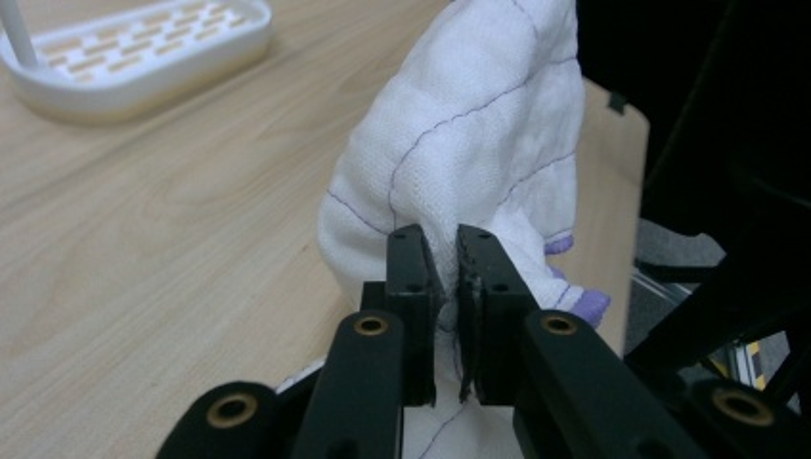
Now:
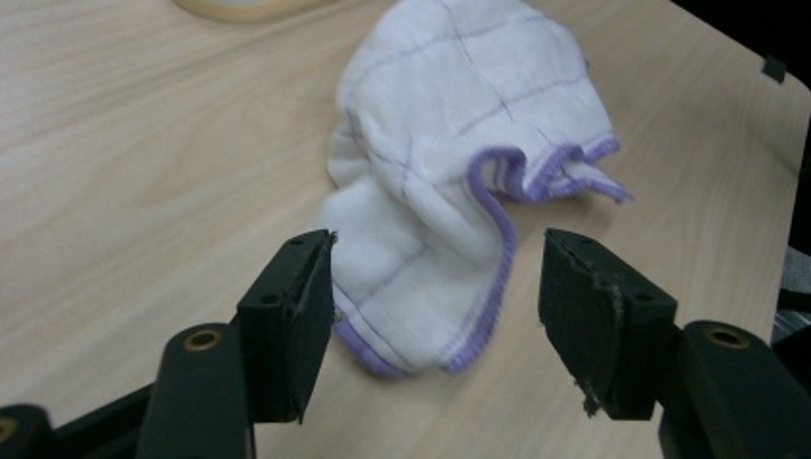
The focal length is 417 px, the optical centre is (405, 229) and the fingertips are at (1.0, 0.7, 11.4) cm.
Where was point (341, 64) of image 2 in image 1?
[224, 155]
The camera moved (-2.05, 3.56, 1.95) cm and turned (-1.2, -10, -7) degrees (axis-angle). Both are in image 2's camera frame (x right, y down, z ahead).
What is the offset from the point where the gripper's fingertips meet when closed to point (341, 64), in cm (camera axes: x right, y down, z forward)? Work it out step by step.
In image 1: (224, 155)
Lens distortion: small
Corrected for the turn = (224, 155) rotated by (1.2, 10, 7) degrees = (315, 134)
Shift in y = 134 - 64 = 70 px
Pixels from centre = 134 - 229 = -95 px
Depth = (focal length * move down - pixels from centre * move ahead) / shift = (417 * 3.56 - (-95) * 1.95) / 70 = (1484.52 - (-185.25)) / 70 = 1669.77 / 70 = 23.9 cm
Right of the camera = (x - centre x) * depth / focal length = (341 - 405) * 23.9 / 417 = -3.7 cm
Down from the camera = (y - centre y) * depth / focal length = (64 - 229) * 23.9 / 417 = -9.5 cm
Offset = (right, down, depth) - fingertips = (-3.7, -9.5, 23.9) - (1.0, 0.7, 11.4) = (-4.7, -10.2, 12.5) cm
Is that point where the fingertips would close? no
